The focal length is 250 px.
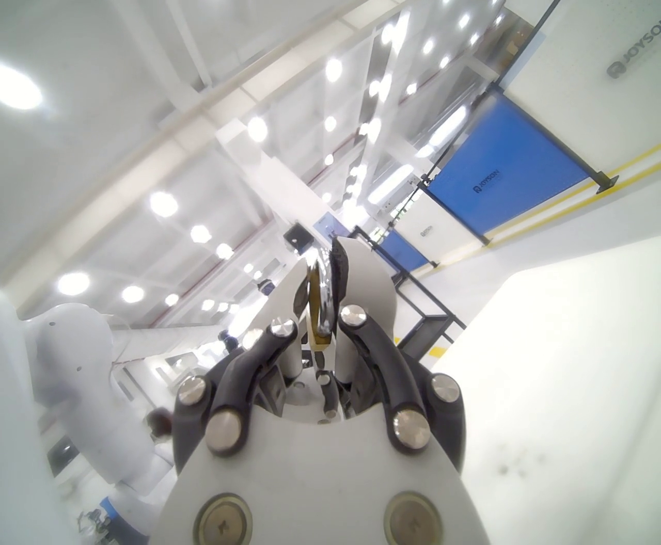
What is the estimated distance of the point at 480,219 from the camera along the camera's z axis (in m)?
3.007

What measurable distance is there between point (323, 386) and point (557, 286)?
1.681 ft

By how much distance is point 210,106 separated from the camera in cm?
258.6

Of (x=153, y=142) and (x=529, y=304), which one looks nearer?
(x=529, y=304)

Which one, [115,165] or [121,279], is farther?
[121,279]

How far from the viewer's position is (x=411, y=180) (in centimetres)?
496.2

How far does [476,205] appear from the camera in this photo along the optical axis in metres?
2.892

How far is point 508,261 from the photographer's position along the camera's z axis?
2275mm

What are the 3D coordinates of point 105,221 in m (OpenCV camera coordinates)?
(-2.170, -0.397, 2.345)

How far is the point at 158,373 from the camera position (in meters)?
5.133

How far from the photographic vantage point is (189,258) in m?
4.320

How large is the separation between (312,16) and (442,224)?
2.997 metres

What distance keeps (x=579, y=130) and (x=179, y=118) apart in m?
3.493

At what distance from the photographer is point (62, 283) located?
2713 mm

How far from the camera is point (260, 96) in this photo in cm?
262.9

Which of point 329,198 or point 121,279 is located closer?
point 121,279

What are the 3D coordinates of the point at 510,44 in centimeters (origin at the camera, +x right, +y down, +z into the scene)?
(317.8, -376.4, 392.7)

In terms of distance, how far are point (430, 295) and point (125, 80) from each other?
2970mm

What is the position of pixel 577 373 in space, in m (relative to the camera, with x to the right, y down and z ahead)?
(0.312, 0.139, 0.286)

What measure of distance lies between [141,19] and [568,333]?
3011mm

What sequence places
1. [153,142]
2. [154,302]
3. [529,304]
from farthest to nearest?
[154,302]
[153,142]
[529,304]

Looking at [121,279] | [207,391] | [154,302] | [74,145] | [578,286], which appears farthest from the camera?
[154,302]

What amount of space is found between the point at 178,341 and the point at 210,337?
793mm
